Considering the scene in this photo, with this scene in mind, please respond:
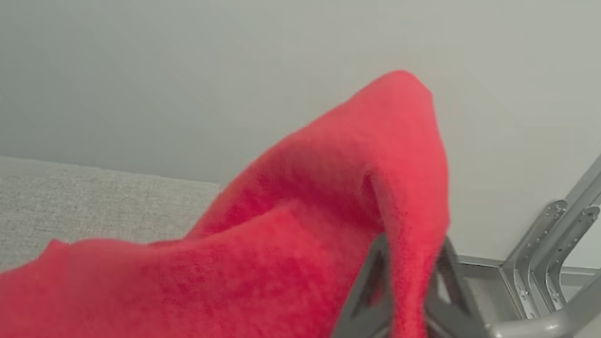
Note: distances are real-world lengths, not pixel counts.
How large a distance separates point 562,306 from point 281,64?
1.859 ft

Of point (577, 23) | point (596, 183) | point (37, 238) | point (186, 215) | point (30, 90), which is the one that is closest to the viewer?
point (37, 238)

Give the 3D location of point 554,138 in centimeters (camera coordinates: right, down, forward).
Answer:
(35.4, -4.6, 60.8)

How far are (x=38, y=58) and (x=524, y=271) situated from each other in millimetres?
764

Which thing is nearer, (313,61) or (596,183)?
(313,61)

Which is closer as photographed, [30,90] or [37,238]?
[37,238]

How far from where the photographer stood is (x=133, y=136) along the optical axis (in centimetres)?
60.4

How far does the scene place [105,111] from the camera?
58.3cm

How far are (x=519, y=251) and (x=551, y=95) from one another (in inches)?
12.33

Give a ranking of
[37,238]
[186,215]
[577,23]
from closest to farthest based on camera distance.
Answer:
[37,238] < [186,215] < [577,23]

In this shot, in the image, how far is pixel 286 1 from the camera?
0.504 metres

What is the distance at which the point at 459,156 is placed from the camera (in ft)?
2.049

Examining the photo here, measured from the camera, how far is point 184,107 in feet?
1.903

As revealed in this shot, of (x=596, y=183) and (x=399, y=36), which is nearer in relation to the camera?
(x=399, y=36)

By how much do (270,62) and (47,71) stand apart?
226 mm

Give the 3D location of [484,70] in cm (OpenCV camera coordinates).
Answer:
(22.2, -12.2, 54.6)

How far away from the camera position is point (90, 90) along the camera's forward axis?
0.566m

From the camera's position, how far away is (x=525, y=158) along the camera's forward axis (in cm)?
62.9

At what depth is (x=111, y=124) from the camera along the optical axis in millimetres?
594

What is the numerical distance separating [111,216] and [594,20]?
1.764 ft

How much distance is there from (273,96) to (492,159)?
1.024ft

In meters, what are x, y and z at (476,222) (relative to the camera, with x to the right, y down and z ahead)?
(0.278, 0.085, 0.708)

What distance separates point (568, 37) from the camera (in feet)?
1.697
